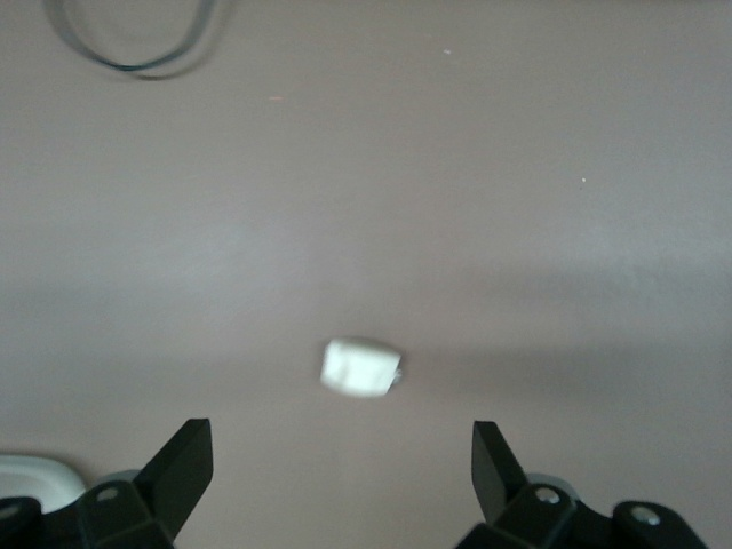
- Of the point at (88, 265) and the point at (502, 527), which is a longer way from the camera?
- The point at (88, 265)
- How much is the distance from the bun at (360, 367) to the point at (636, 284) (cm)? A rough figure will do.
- 24 cm
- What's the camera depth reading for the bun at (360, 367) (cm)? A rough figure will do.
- 38 cm
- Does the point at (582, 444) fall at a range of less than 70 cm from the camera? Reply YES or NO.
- YES
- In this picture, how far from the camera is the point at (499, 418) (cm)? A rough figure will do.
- 38 cm
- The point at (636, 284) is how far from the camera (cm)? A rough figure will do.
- 37 cm
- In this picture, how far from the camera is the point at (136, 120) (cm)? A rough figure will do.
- 39 cm
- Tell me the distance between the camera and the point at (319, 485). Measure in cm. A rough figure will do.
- 39 cm
